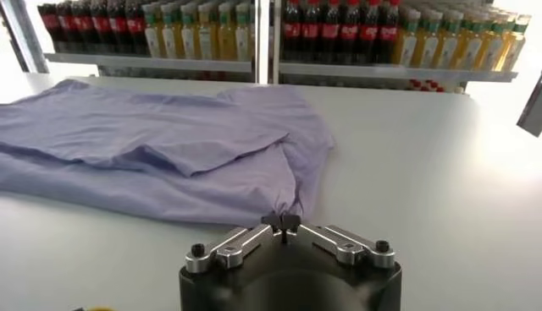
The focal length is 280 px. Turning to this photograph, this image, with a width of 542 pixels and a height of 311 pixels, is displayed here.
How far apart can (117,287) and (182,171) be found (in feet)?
0.474

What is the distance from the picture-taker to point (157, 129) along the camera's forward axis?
1.406 ft

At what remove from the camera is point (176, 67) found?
44.51 inches

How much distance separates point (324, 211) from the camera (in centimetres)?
29.0

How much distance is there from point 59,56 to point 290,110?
1.182 metres

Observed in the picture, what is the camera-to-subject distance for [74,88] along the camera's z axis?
58.3 centimetres

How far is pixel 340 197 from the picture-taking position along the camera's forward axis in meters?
0.309

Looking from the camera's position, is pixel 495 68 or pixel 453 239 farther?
pixel 495 68

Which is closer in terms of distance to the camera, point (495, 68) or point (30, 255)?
point (30, 255)

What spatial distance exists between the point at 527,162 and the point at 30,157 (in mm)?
657

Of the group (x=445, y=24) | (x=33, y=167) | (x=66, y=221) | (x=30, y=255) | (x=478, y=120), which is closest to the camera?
(x=30, y=255)

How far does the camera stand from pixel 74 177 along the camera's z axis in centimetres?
31.9

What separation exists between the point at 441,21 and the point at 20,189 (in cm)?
121.3

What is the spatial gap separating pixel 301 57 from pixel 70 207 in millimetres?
970

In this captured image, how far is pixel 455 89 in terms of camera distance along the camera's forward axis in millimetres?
1257

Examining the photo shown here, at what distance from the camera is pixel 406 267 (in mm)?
235

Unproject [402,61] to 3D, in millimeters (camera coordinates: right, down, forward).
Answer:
(480, -364, 1043)

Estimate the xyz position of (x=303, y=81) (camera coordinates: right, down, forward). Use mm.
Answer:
(134, -351, 1277)

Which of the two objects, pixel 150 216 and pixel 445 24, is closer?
pixel 150 216

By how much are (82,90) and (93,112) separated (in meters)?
0.135

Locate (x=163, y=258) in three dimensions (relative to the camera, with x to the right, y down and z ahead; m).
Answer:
(-0.094, 0.084, 0.236)

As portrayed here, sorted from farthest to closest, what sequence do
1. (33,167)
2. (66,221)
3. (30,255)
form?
(33,167) → (66,221) → (30,255)

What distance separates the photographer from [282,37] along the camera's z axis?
1044 millimetres
